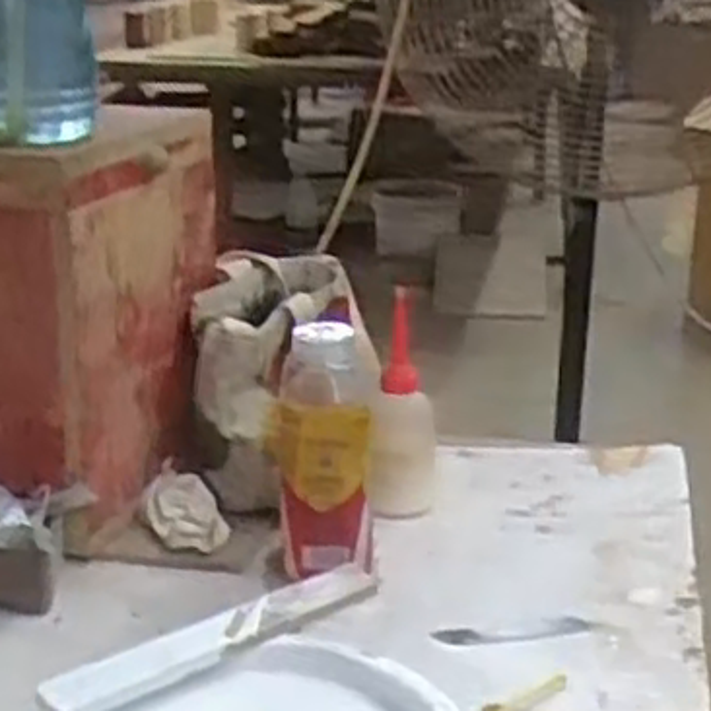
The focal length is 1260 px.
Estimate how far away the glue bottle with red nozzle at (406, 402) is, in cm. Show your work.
Opposite edges: (403, 286), (402, 517)
Real span across the line of sight ~ 18.4 cm
Apparent span = sqrt((403 - 402)**2 + (517 - 286)**2) = 231 px
Distance = focal length * real span / apparent span = 1260 * 18.4 / 231 = 100.4 cm
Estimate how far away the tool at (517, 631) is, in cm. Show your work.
Opposite edges: (436, 640), (597, 623)
Real span across the line of sight ~ 11.0 cm
Apparent span = sqrt((597 - 436)**2 + (640 - 623)**2) = 162 px
Distance = focal length * real span / apparent span = 1260 * 11.0 / 162 = 85.6 cm
